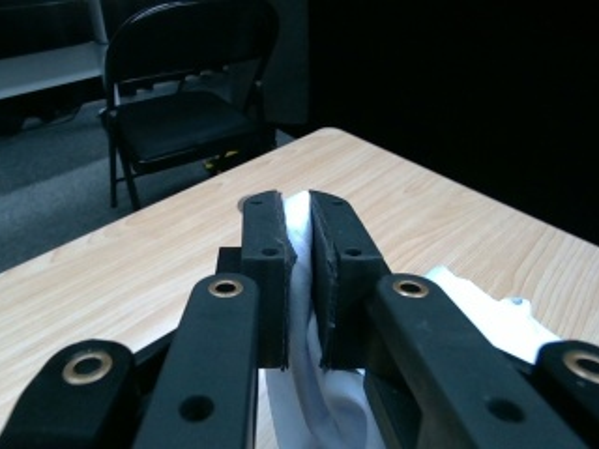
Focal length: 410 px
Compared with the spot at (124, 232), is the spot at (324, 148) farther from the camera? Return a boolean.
true
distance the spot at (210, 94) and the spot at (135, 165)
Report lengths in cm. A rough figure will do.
44 centimeters
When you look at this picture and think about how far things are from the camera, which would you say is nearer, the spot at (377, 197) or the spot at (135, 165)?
the spot at (377, 197)
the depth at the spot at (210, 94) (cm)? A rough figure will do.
133 centimeters
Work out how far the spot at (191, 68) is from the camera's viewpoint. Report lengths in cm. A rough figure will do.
99 centimeters
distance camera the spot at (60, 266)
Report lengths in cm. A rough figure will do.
39 centimeters
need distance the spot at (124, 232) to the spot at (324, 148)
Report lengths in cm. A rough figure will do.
33 centimeters
